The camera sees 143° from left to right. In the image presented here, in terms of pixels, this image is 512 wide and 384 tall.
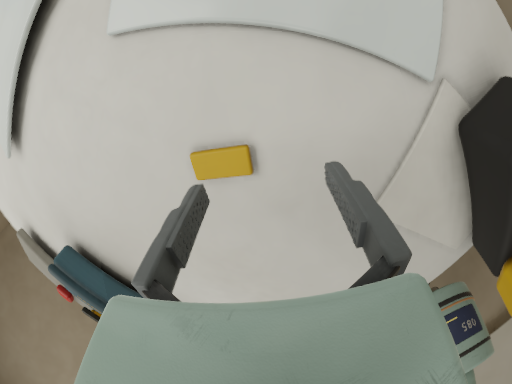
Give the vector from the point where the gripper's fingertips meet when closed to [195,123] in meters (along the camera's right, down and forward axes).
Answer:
(-0.058, -0.054, 0.032)

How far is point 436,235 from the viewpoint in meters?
0.197

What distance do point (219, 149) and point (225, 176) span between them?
25 millimetres

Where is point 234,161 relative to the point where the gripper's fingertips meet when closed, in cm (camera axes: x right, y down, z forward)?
(-2.4, -2.0, 3.9)

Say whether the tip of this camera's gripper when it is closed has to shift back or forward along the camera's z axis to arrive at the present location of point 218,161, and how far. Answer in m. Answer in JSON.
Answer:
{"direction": "forward", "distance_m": 0.040}

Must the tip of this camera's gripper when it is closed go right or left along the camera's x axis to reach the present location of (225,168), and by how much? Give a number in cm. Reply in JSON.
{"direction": "left", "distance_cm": 3.2}

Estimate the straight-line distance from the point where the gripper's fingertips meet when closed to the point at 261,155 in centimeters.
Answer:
4.9

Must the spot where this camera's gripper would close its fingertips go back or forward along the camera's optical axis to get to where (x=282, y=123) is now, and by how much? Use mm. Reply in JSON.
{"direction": "forward", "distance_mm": 25}

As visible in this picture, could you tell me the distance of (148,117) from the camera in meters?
0.165

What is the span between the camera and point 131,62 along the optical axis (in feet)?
0.450

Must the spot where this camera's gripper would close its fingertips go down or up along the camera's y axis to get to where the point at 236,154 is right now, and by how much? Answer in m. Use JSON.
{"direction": "up", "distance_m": 0.026}

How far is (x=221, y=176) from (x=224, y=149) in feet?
0.085

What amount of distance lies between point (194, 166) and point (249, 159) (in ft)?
0.167

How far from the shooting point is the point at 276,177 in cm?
18.6

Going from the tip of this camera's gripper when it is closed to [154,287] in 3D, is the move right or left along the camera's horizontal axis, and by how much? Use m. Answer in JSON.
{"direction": "left", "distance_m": 0.045}

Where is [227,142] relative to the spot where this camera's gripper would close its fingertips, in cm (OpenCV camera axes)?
(-3.0, -3.7, 3.8)

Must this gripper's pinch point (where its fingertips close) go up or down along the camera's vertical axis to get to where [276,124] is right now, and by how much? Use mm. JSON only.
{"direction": "up", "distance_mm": 49}

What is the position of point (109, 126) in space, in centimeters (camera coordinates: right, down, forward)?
(-15.6, -7.0, 17.2)

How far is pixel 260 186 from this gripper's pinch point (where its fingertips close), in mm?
58

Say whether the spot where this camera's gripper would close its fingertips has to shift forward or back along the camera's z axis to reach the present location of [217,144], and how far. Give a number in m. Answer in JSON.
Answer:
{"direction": "forward", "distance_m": 0.040}
